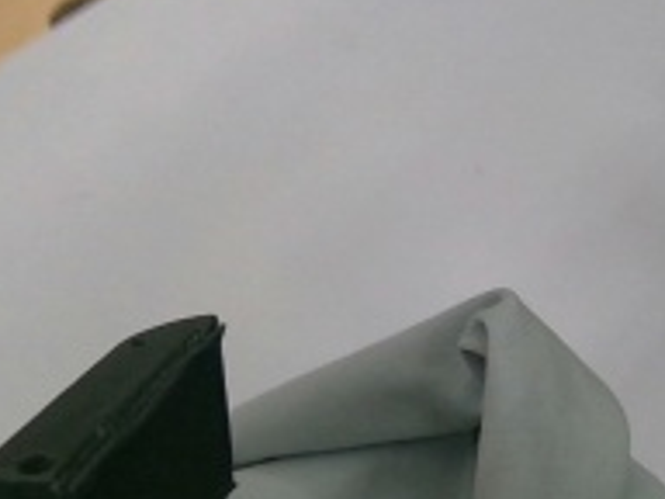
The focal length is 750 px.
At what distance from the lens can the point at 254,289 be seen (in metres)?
0.323

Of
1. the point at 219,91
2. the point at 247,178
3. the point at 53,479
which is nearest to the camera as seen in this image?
the point at 53,479

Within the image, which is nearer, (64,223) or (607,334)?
(607,334)

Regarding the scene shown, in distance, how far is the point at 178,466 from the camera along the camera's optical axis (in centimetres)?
8.2

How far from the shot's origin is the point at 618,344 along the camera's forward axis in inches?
11.83

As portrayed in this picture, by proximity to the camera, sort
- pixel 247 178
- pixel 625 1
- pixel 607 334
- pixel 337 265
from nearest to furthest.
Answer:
pixel 607 334, pixel 337 265, pixel 247 178, pixel 625 1

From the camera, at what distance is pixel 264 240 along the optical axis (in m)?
0.336

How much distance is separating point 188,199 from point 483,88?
154 mm

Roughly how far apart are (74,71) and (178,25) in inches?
2.20

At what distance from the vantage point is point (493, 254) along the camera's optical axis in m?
0.327

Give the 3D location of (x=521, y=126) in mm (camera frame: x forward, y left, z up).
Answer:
(366, -93, 60)

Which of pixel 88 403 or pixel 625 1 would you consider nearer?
pixel 88 403

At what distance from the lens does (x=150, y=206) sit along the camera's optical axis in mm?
348

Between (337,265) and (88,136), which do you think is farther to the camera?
(88,136)

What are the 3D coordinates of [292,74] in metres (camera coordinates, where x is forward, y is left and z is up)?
(0.388, 0.018, 0.086)

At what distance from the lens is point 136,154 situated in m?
0.364

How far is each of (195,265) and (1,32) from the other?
175 mm

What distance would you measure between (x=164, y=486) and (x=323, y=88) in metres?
0.321

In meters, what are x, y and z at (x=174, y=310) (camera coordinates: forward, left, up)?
(0.320, 0.063, -0.026)

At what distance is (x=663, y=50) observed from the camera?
391 millimetres

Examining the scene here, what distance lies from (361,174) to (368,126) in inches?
1.15

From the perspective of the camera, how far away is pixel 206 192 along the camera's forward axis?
0.351 meters

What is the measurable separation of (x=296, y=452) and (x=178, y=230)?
120 mm
